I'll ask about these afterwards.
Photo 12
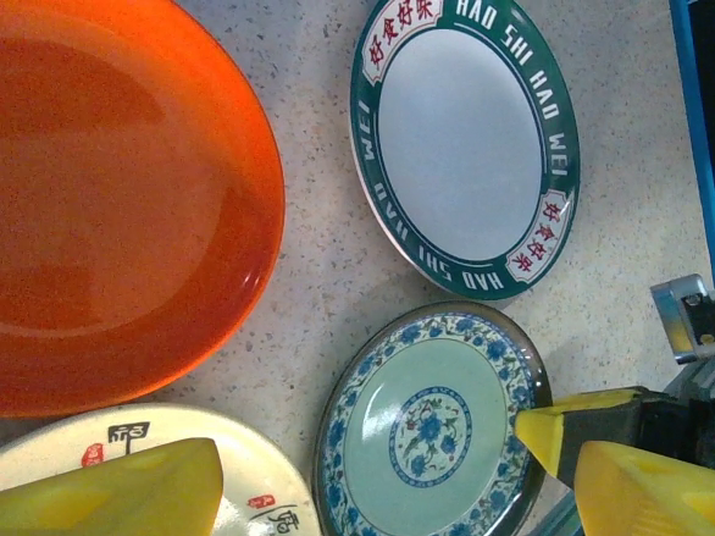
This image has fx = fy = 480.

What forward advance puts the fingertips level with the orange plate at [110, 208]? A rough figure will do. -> ~10 cm
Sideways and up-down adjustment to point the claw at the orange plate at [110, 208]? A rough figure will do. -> 10 cm to the left and 2 cm up
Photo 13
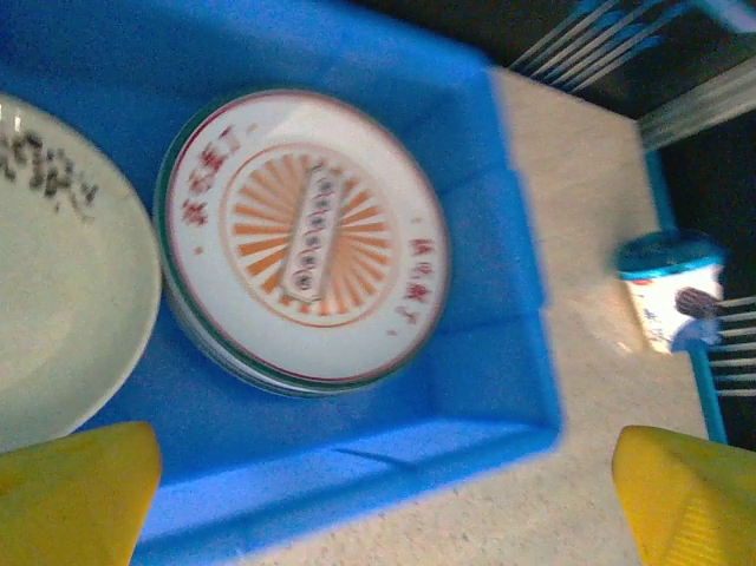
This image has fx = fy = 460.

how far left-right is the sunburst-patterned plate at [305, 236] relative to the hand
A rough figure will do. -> 5 cm to the left
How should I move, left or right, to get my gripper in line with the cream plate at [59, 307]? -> Left
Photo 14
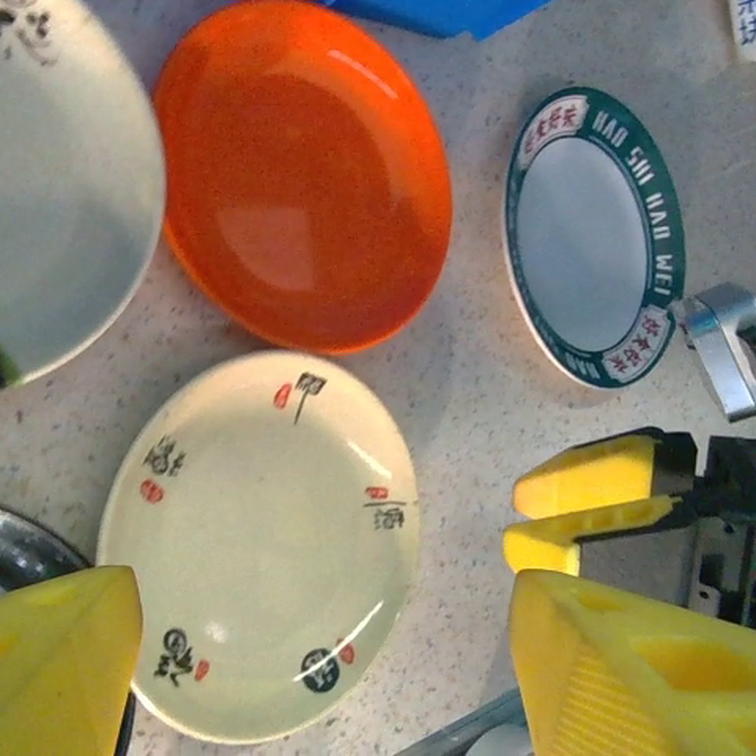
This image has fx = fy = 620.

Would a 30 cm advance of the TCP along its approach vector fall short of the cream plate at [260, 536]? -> No
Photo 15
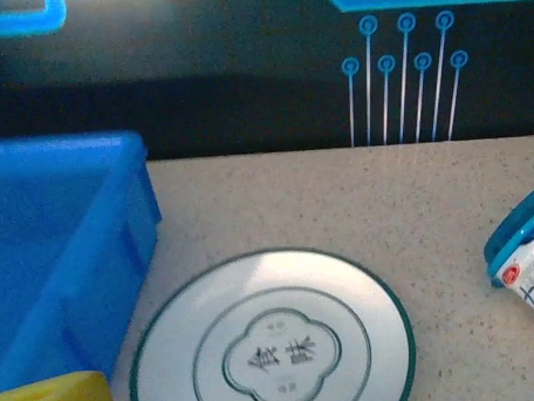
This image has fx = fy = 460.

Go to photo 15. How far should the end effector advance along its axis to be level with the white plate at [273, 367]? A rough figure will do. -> ~16 cm
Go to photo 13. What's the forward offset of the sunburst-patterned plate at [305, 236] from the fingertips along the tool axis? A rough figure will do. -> ~18 cm
